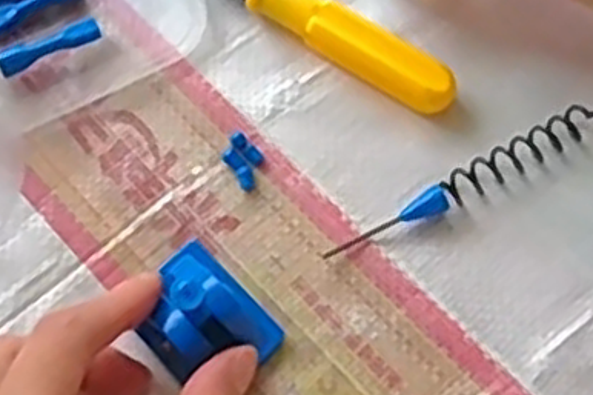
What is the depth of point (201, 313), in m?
0.312
